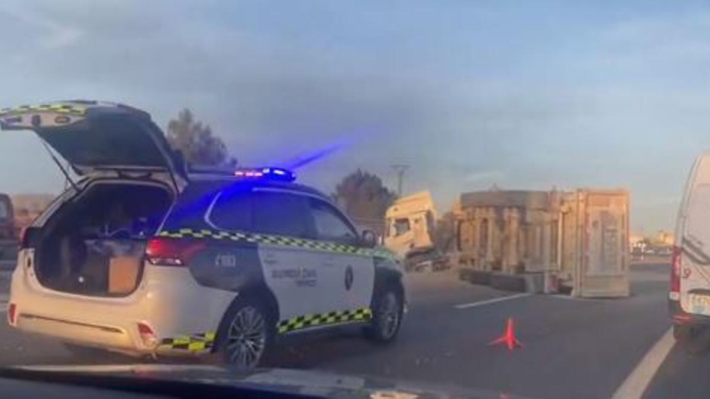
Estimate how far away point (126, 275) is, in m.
8.797
